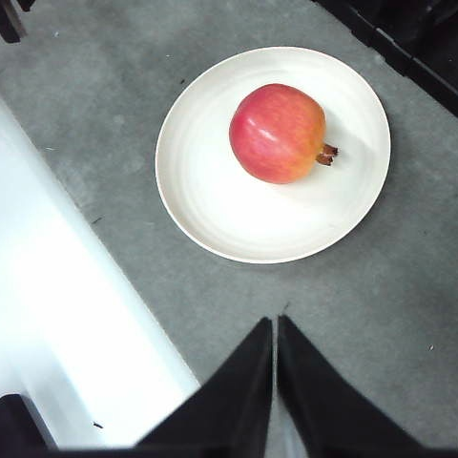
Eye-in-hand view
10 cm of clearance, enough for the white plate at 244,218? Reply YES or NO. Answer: NO
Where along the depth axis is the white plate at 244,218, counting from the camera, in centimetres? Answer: 37.4 cm or so.
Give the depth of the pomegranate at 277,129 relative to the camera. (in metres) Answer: It's 0.311 m away.
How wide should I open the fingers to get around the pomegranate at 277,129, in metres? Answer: 0.074 m
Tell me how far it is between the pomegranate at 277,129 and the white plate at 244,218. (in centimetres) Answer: Roughly 9.3 cm in a straight line.
